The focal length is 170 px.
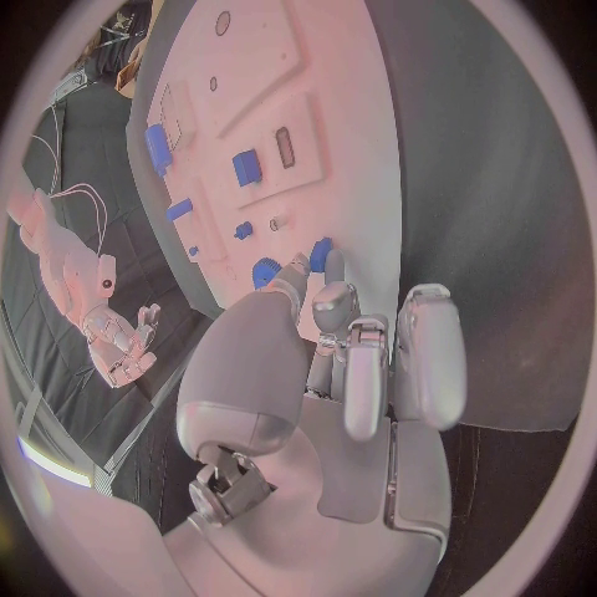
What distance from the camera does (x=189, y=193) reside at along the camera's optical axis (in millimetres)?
194

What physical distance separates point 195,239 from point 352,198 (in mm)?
257

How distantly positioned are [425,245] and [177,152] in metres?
0.33

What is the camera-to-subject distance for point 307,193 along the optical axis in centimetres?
12.5

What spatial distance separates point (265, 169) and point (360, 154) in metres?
0.08

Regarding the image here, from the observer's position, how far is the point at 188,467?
21.40 inches

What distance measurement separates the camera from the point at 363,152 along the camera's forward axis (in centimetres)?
8.9

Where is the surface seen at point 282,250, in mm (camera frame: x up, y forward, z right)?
(42, 173, -20)

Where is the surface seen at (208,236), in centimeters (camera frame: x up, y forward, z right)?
(7.5, 22.0, -13.8)

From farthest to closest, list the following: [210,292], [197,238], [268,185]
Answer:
[210,292] → [197,238] → [268,185]

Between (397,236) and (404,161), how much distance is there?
42 mm

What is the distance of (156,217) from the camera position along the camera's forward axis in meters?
0.38

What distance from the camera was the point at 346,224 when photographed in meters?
0.12

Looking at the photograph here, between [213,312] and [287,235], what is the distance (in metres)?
0.39

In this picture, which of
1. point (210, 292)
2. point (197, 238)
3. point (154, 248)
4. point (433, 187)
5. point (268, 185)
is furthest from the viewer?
point (154, 248)

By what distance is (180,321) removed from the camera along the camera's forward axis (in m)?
1.02

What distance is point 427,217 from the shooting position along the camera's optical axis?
90 millimetres

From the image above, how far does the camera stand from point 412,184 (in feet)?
0.28

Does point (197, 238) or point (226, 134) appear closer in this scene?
point (226, 134)

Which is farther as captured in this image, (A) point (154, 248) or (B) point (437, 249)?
(A) point (154, 248)

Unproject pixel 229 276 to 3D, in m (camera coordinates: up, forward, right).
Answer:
(0.032, 0.265, -0.121)

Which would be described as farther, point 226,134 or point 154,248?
point 154,248

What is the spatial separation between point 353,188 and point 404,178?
0.116 feet
